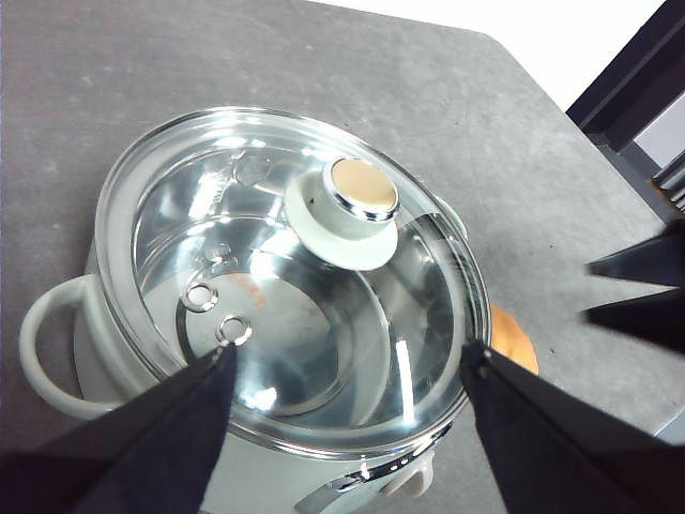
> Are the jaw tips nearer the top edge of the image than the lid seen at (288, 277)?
no
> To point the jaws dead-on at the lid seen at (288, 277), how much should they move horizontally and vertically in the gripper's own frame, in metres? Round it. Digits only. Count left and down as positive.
[0.05, 0.09]
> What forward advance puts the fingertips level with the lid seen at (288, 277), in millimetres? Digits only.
271
